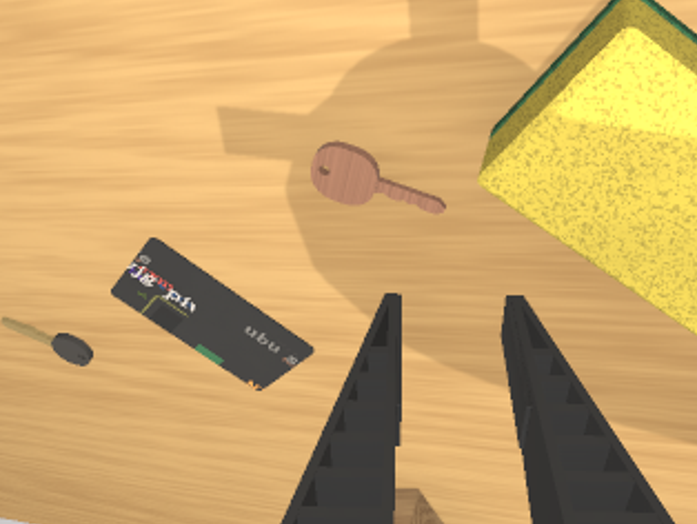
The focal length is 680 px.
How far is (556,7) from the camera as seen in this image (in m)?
0.174

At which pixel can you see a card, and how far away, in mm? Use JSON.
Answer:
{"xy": [209, 316], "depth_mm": 312}

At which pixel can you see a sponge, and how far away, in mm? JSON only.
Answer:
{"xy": [682, 174], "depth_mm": 164}

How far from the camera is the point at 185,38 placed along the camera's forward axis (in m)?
0.216

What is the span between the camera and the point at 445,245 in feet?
0.792

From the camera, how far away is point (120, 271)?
311mm

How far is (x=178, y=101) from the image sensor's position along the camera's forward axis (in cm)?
23.4

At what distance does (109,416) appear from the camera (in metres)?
0.412

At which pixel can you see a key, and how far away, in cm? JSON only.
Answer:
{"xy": [360, 178], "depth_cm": 22.8}

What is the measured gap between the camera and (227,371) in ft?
1.119
